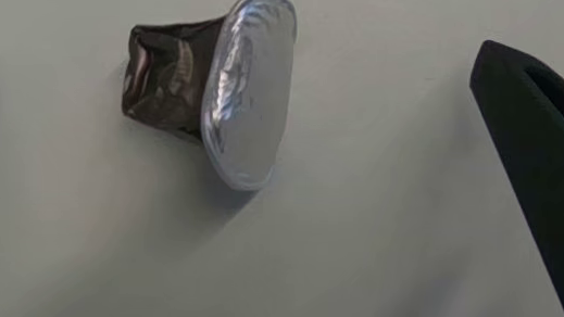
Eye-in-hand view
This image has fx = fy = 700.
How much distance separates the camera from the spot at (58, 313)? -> 5.6 in
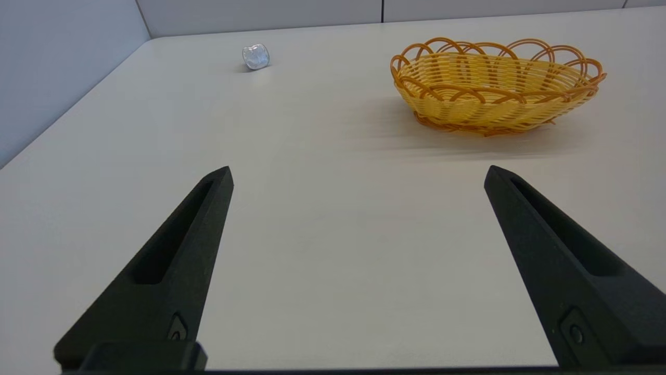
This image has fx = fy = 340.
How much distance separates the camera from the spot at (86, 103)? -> 16.5 in
